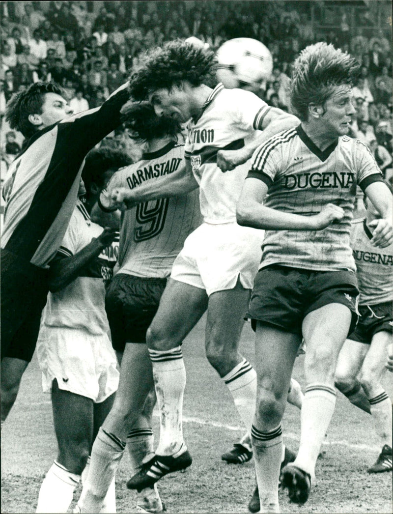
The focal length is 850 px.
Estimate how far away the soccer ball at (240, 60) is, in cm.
456.6
